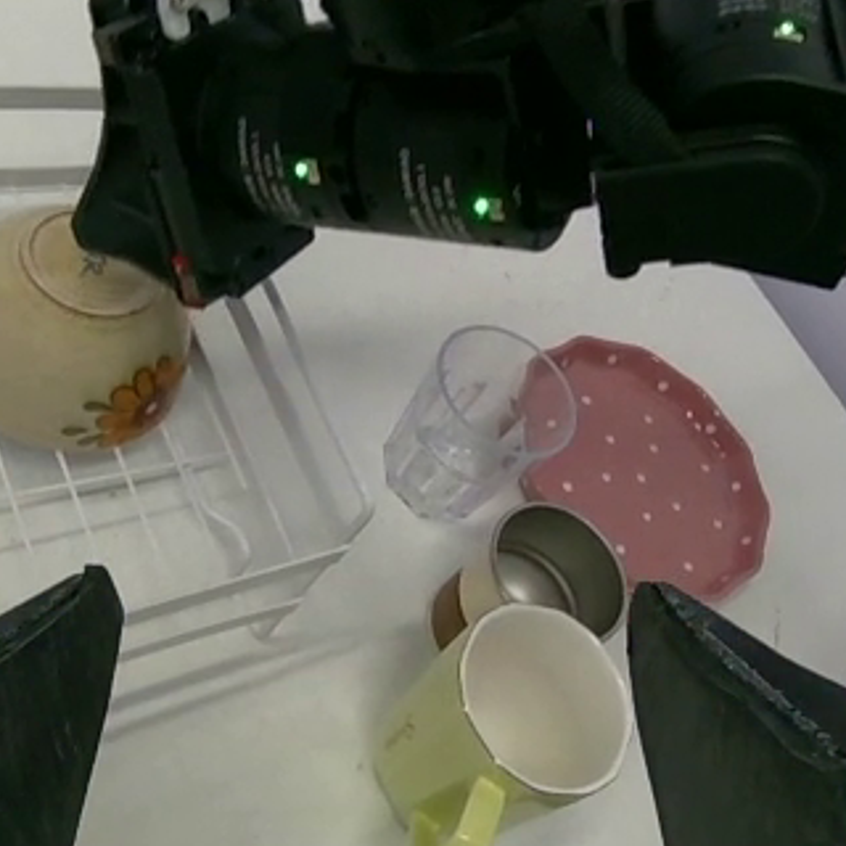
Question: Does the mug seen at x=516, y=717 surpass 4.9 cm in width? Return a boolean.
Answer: true

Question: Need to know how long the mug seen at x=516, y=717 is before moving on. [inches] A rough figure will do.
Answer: It comes to about 5 in.

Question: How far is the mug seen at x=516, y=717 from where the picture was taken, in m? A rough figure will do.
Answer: The camera is 0.46 m from the mug seen at x=516, y=717.

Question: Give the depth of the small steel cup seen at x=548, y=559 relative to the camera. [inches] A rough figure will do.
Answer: Roughly 22 in from the viewpoint.

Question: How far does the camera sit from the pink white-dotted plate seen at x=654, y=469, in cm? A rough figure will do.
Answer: Around 69 cm.

